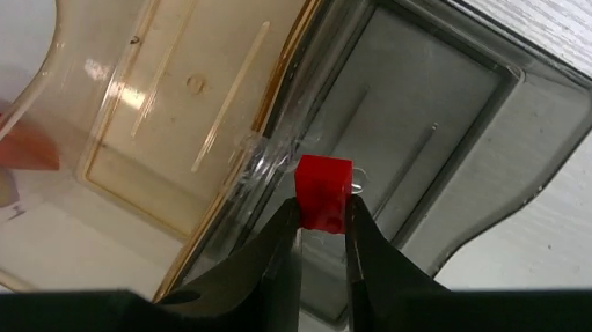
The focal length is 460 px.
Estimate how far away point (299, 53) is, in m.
0.128
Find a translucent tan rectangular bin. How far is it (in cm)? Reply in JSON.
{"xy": [178, 65], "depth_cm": 19.6}
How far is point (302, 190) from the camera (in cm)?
14.0
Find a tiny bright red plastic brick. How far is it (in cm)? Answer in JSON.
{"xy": [322, 196], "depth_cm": 13.9}
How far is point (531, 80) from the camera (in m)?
0.181
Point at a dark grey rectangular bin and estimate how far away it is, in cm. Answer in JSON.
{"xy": [432, 124], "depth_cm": 19.0}
